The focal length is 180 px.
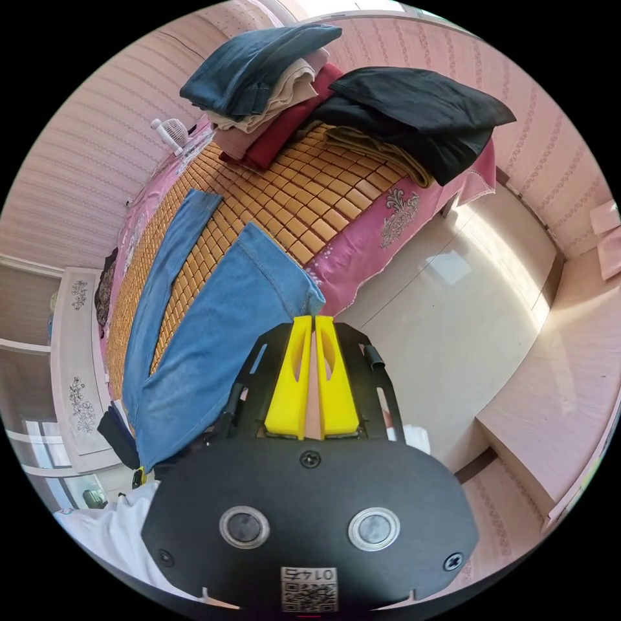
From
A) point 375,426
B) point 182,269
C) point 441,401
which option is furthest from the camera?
point 441,401

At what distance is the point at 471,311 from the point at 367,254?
1.983ft

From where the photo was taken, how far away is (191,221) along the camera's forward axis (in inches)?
15.39

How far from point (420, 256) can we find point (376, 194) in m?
0.569

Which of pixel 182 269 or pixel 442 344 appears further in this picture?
pixel 442 344

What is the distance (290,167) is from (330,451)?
421mm

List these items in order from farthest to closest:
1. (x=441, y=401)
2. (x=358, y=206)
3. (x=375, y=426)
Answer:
1. (x=441, y=401)
2. (x=358, y=206)
3. (x=375, y=426)

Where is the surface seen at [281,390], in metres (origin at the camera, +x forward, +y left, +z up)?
(0.071, 0.013, -0.030)

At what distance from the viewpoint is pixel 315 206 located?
0.853 feet

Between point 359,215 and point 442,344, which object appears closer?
point 359,215

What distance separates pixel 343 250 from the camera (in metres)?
0.271

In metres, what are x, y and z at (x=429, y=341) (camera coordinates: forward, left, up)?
(0.626, -0.463, -0.094)

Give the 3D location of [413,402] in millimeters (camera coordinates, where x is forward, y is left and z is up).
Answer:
(622, -410, -345)

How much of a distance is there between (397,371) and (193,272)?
2.490 ft

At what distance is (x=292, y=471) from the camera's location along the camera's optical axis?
0.040m

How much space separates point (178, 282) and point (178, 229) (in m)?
0.185

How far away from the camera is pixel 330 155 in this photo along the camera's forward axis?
0.847 ft

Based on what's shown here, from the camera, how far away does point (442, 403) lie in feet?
1.890

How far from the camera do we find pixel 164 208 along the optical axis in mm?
519

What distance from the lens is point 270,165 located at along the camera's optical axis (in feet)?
1.019

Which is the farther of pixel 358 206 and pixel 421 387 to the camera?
pixel 421 387

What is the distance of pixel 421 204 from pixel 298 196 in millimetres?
241

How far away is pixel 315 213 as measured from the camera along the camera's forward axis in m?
0.259
